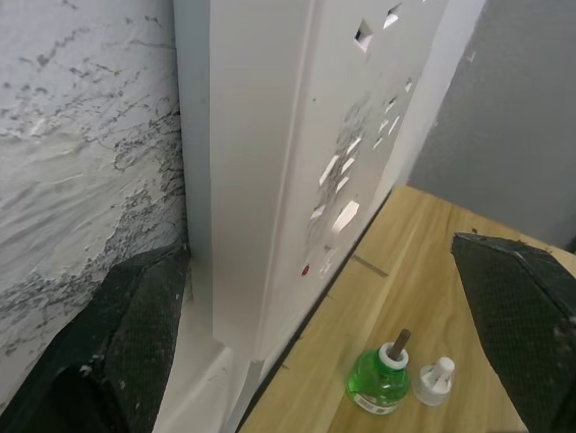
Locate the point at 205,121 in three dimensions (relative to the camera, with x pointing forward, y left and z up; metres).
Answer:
(0.077, 0.016, 0.018)

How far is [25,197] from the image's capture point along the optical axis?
0.062 m

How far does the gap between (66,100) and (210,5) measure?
0.026 m

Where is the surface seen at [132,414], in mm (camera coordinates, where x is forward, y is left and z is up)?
(67, 26, -33)

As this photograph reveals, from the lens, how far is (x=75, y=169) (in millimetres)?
68

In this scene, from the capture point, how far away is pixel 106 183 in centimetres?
7.5

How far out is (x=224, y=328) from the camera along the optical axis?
11.8 cm

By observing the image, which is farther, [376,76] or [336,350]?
[336,350]

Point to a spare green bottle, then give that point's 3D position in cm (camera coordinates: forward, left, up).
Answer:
(379,377), at (28.8, -6.6, -11.6)

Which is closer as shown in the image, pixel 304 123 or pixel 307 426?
pixel 304 123

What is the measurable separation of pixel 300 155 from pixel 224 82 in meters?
0.019

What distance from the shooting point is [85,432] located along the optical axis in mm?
61

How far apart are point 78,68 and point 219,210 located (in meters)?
0.039

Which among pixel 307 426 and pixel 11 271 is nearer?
pixel 11 271

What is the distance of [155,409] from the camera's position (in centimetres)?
7.7

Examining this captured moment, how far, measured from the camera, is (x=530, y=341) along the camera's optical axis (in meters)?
0.070

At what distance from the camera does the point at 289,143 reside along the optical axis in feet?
0.234

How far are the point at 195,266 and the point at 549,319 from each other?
79 mm
